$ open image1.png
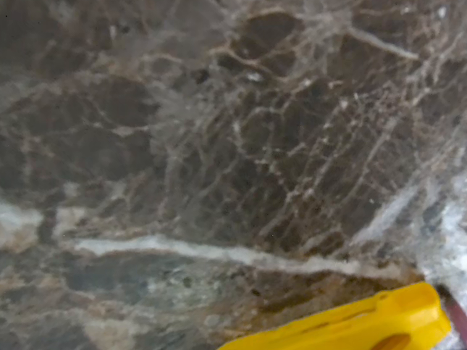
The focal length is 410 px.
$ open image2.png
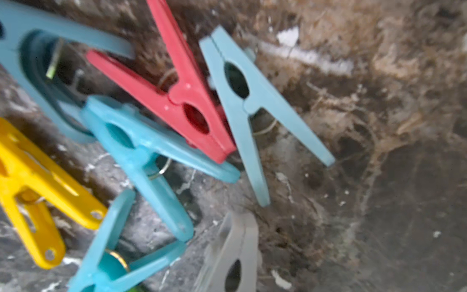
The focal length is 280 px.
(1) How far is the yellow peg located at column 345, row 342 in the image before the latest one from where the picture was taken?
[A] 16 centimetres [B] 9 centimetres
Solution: [B] 9 centimetres
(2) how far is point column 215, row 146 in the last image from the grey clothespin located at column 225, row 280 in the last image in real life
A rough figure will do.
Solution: 4 centimetres.
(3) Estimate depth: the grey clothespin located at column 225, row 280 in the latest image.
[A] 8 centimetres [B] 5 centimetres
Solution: [A] 8 centimetres
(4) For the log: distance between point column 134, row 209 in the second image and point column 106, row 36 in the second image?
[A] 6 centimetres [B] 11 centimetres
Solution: [A] 6 centimetres
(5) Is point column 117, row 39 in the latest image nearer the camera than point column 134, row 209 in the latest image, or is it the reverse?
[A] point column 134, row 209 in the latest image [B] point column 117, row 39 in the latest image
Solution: [B] point column 117, row 39 in the latest image
